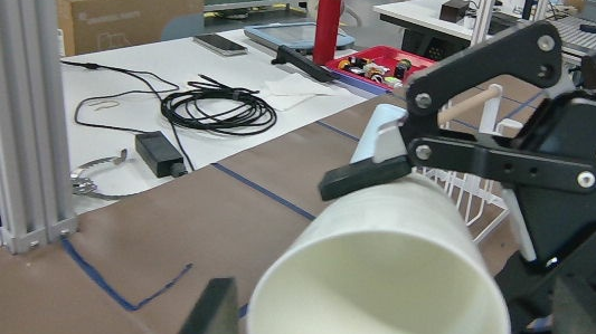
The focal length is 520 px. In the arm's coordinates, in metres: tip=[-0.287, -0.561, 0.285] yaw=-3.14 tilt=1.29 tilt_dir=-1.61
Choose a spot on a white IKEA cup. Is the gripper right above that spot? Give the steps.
White IKEA cup: at (384, 284)
Where the gripper would land: (400, 286)
Offset right in the image ~ 0.000 m
Offset up in the image ~ 0.028 m
Image right, in the arm's axes = (cos(yaw), sin(yaw)) = (cos(-3.14), sin(-3.14)) = (-1.000, -0.002)
Image up, in the arm's axes = (-sin(yaw), cos(yaw)) = (0.002, -1.000)
Move = offset right * image right + offset up * image up = 0.000 * (-1.000, -0.002) + 0.028 * (0.002, -1.000) = (0.000, -0.028) m
Target = tip + move = (-0.287, -0.561) + (0.000, -0.028) = (-0.287, -0.589) m
Distance to move = sqrt(0.000**2 + (-0.028)**2) = 0.028 m
Lined up (within 0.02 m)? 0.028 >= 0.02, so no
